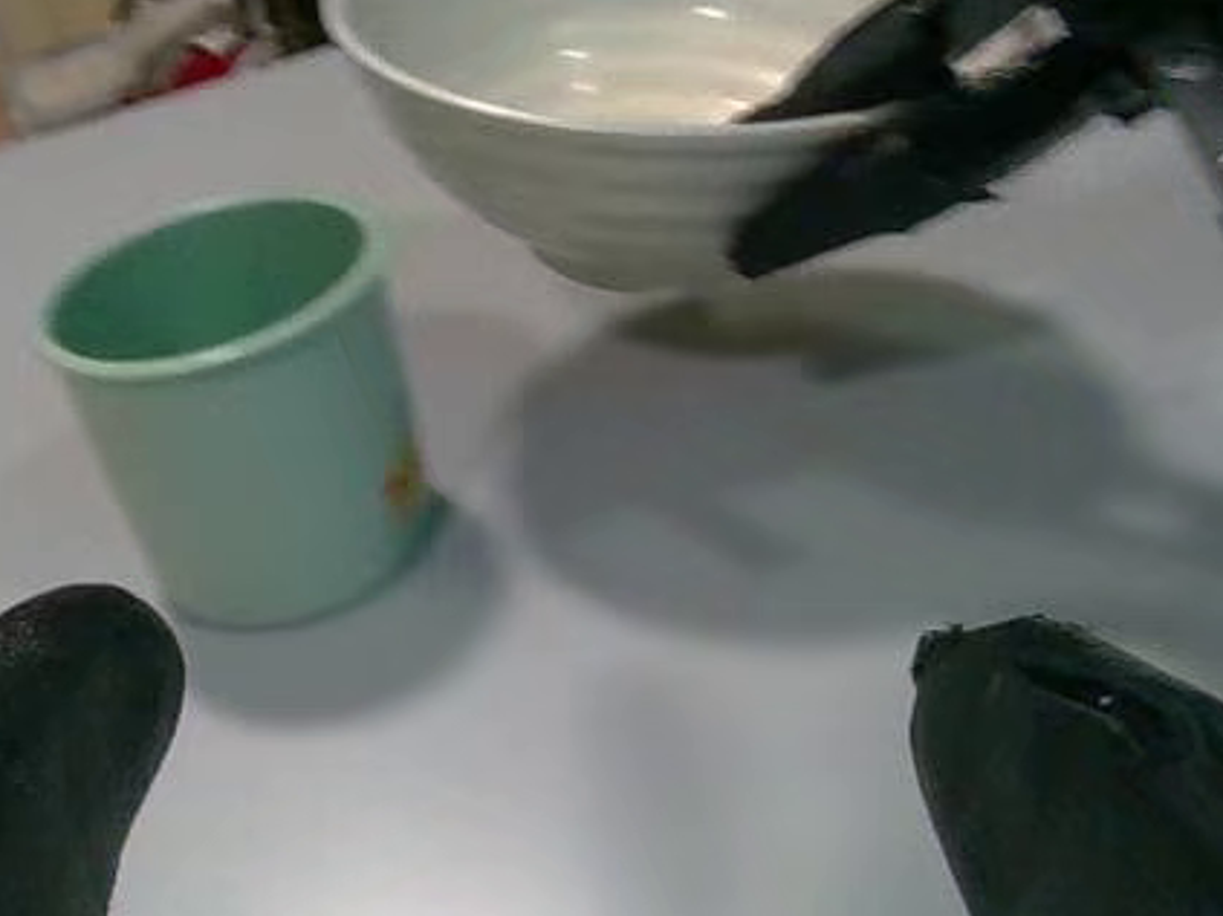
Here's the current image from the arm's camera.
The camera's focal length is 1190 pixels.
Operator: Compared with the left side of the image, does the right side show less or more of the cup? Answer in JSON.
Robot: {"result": "less"}
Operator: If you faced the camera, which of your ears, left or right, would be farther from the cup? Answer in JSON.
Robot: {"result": "left"}
